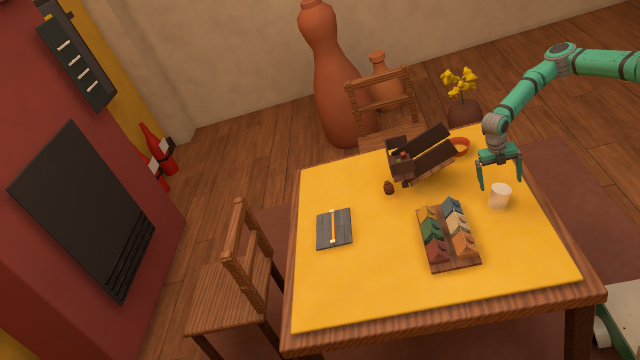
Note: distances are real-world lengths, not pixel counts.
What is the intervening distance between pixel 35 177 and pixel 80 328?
0.837m

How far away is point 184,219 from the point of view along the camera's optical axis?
3.650 meters

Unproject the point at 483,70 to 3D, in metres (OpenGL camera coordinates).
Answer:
(1.526, 1.022, -4.056)

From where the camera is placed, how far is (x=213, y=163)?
14.181 ft

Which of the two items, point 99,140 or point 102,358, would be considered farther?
point 99,140

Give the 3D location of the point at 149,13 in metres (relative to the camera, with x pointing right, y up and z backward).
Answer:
(-1.686, 1.646, -4.297)

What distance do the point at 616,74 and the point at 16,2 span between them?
2.954 m

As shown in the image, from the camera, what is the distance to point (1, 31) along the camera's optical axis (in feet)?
7.585

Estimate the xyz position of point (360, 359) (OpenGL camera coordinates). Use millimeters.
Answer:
(207, -919, -2225)

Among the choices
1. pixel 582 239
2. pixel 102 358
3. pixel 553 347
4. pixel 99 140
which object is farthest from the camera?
pixel 99 140

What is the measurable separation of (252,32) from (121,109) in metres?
1.486

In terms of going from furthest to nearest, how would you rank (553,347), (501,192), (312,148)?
1. (312,148)
2. (553,347)
3. (501,192)

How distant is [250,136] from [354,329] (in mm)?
3257

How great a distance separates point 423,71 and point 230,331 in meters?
3.129

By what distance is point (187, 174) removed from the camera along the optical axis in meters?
4.318

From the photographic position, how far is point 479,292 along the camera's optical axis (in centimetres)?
145.9

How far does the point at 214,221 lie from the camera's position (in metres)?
3.565

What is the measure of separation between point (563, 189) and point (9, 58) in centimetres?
324.1

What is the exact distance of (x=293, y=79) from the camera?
4721mm

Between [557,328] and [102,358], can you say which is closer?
[557,328]

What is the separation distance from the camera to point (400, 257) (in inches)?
66.12

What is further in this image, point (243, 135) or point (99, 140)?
point (243, 135)

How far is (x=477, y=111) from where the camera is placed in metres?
3.230
